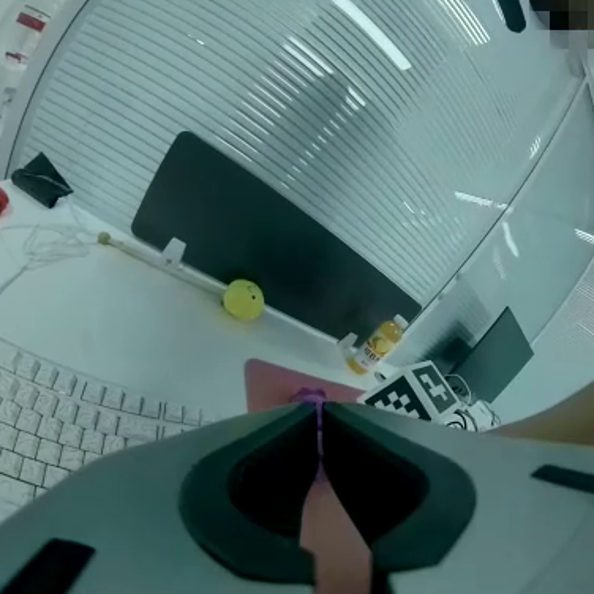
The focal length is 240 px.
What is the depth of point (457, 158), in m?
0.562
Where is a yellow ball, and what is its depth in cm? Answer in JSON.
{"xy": [245, 299], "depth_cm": 45.4}
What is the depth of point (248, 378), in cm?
35.9
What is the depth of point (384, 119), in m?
0.468
